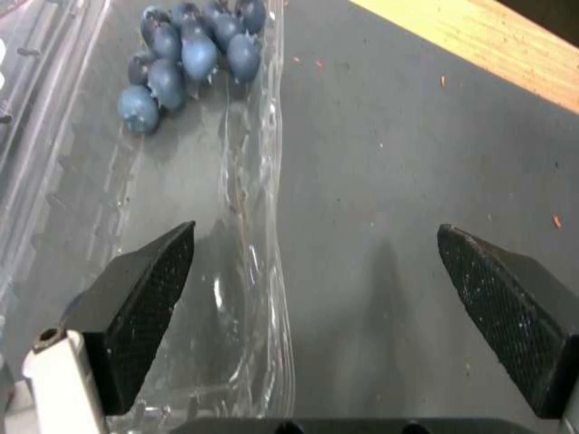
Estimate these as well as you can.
- How far does the camera sit from point x=278, y=66?
a. 19.6 centimeters
b. 44.5 centimeters
c. 29.5 centimeters
- a
- How far does the camera sit from the blueberries near x=193, y=55?
a. 15.3 centimeters
b. 5.5 centimeters
c. 25.6 centimeters
d. 9.2 centimeters
- a
- How far does the camera sit from point x=116, y=197?
a. 6.6 centimeters
b. 14.4 centimeters
- b
- How far does the camera sit from point x=337, y=178?
a. 8.1 centimeters
b. 16.3 centimeters
- b
